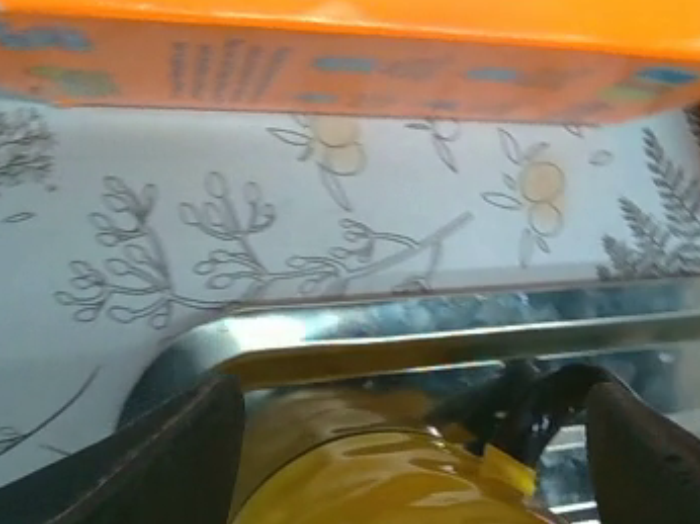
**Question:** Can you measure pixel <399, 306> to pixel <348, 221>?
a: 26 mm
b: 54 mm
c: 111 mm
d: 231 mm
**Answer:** a: 26 mm

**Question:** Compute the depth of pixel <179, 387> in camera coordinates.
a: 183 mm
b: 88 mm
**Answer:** a: 183 mm

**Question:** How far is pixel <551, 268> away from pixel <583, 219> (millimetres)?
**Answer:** 17 mm

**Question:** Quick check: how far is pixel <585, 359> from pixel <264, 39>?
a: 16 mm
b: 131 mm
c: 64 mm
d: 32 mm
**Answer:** b: 131 mm

